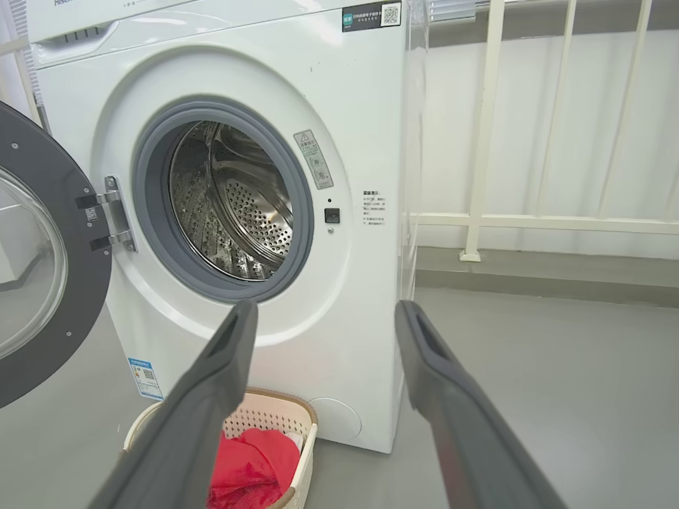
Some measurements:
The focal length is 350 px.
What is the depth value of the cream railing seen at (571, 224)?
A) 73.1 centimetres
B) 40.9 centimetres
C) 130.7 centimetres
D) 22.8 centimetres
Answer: C)
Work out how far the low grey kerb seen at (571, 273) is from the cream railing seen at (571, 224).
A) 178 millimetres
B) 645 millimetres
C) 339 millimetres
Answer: A)
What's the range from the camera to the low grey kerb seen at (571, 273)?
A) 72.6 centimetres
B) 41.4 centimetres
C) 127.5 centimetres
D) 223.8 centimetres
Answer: C)
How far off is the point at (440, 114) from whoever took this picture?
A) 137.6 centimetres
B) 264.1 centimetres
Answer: A)
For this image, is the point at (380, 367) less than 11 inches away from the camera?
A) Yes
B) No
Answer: B)
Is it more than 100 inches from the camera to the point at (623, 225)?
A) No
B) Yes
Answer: A)
